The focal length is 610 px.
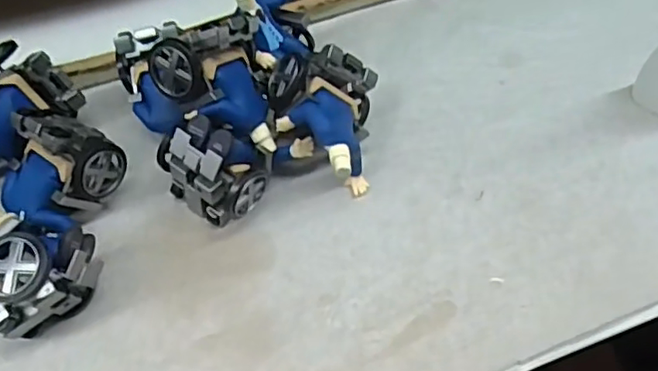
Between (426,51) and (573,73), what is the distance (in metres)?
0.082

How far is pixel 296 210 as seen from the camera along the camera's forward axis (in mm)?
301

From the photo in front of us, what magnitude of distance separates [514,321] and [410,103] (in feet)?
0.420

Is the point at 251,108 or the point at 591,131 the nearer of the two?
the point at 251,108

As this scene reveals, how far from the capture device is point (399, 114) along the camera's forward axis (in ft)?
1.079

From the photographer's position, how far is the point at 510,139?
319 mm

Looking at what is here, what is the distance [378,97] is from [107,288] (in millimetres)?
170

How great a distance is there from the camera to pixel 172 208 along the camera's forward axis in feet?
0.992

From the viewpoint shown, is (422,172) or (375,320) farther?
(422,172)

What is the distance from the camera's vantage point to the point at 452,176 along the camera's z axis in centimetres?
30.5

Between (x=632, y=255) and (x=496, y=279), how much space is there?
64 mm

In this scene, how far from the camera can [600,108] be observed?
0.330 metres

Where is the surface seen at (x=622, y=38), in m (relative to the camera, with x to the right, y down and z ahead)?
(0.170, -0.085, 0.356)

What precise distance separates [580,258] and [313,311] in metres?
0.125

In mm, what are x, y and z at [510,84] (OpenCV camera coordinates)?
(100, -56, 339)

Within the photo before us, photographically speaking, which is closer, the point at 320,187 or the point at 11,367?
the point at 11,367

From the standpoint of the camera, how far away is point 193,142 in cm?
27.2

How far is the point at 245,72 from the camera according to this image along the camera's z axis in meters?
0.291

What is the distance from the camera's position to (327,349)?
0.264m

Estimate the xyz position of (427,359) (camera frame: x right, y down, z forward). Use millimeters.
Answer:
(42, 74, 258)
